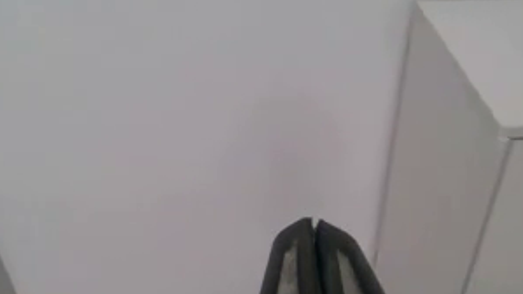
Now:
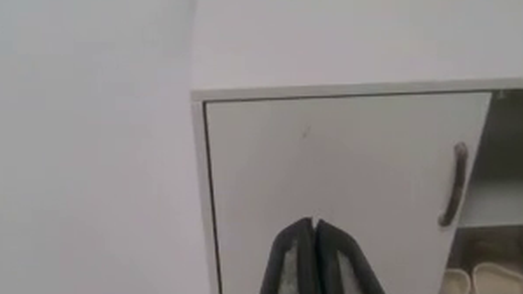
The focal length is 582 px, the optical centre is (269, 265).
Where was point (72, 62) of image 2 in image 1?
[261, 76]
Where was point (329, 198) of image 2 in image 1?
out of view
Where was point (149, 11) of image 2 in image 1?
[353, 24]
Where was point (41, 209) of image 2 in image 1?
[197, 226]
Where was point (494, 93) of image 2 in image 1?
out of view
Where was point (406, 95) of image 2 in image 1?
out of view
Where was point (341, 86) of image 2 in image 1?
out of view
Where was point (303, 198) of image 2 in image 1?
out of view
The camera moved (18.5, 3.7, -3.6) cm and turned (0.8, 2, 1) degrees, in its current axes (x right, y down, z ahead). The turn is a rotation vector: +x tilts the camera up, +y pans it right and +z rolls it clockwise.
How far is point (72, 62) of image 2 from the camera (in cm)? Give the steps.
In image 1: (261, 76)
Lens distortion: small
Without the rotation = (261, 76) rotated by (-0.8, -2, -1) degrees = (238, 85)
Shift in x = 238 - 72 = 166 px
Pixels from centre = 238 - 269 = -31 px
Depth = (focal length × move right - pixels from centre × move ahead) / shift = (582 × 18.5 - (-31) × (-3.6)) / 166 = (10767 - 111.6) / 166 = 10655.4 / 166 = 64.2 cm
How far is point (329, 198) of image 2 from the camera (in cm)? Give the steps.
In image 1: out of view, so can't triangulate
Depth ≈ 47.3 cm
